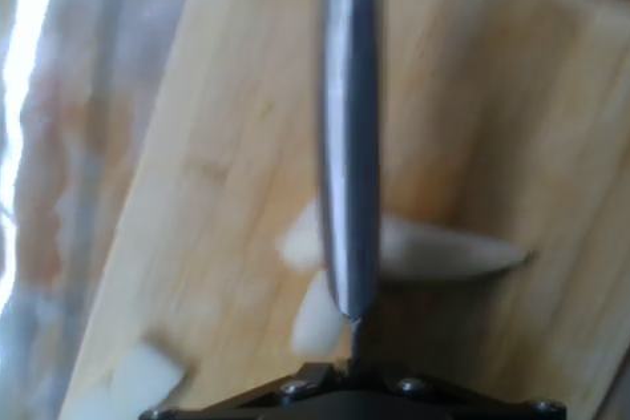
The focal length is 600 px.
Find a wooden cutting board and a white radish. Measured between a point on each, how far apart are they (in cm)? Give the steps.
Wooden cutting board: pixel (568, 100), depth: about 25.5 cm
White radish: pixel (320, 320), depth: about 27.3 cm
Difference in the image plane: about 14.4 cm
Depth difference = 27.3 - 25.5 = 1.8 cm
Total distance = sqrt(difference in the image plane^2 + depth difference^2) = sqrt(14.4^2 + 1.8^2) = 14.5 cm
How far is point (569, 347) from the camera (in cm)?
27.5
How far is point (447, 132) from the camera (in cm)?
25.9
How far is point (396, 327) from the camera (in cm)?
27.5
